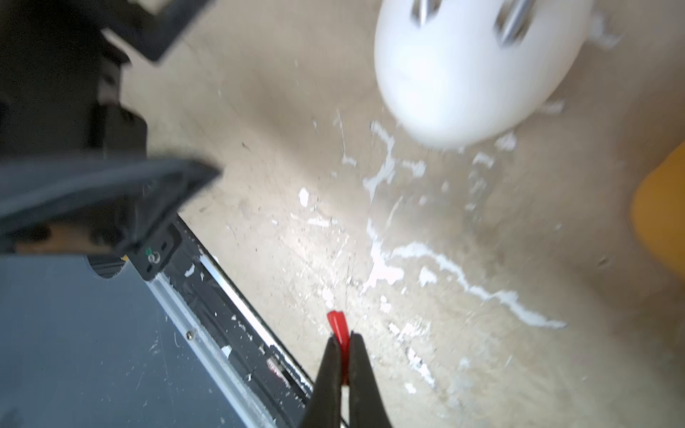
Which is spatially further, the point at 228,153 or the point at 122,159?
the point at 228,153

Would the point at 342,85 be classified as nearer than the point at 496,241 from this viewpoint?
No

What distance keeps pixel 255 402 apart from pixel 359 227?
21.3cm

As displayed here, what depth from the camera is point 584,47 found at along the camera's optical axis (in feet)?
0.625

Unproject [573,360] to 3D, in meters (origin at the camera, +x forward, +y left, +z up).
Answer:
(0.186, -0.181, -0.107)

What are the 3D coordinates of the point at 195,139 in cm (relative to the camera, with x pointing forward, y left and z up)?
(30.0, 18.2, 8.6)

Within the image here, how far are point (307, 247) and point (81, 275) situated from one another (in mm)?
357

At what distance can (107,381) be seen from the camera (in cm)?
32.5

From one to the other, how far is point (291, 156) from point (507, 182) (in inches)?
8.09

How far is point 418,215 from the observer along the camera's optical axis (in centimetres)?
22.2

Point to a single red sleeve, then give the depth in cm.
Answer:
(336,322), 9.3 cm

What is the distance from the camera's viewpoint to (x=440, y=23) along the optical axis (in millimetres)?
116

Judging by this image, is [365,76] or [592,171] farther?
[365,76]

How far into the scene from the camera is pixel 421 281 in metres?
0.220

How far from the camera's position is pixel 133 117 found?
0.130m

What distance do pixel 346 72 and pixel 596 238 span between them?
0.827ft

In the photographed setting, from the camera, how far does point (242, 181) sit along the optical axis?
27.9 cm

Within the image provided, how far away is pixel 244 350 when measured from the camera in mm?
270
